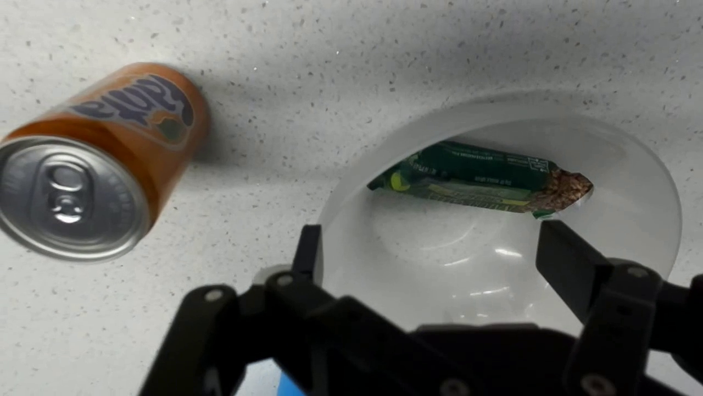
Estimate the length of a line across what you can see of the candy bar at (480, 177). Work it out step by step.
True size ≈ 3.8 cm
Edge pixels: (476, 206), (486, 148)
Apparent size = √((486 - 476)² + (206 - 148)²) = 59 px
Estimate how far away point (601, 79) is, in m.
0.25
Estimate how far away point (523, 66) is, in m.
0.24
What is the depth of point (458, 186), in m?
0.23
